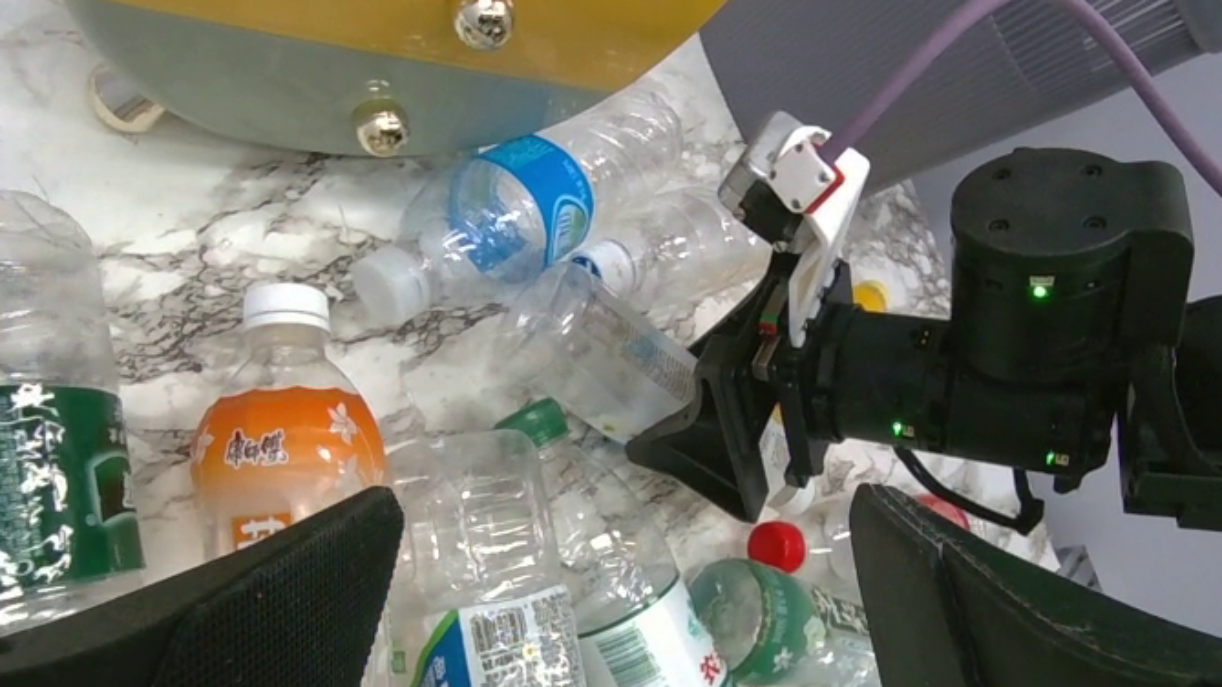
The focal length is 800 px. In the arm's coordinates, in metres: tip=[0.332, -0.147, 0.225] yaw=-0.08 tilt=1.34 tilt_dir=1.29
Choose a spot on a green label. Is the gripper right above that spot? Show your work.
Green label: pixel (6, 470)
Where the gripper would land: (260, 617)
Offset right in the image ≈ -0.088 m
Offset up in the image ≈ 0.024 m
Image right, in the arm's axes = (cos(yaw), sin(yaw)) = (cos(-0.08), sin(-0.08)) = (0.997, -0.080)
Image up, in the arm's axes = (-sin(yaw), cos(yaw)) = (0.080, 0.997)
Move = offset right × image right + offset up × image up = -0.088 × (0.997, -0.080) + 0.024 × (0.080, 0.997) = (-0.086, 0.031) m
Target = tip + move = (0.332, -0.147) + (-0.086, 0.031) = (0.246, -0.116) m
Distance to move = √((-0.086)² + 0.031²) = 0.091 m
Lined up (within 0.02 m)? 0.091 ≥ 0.02, so no
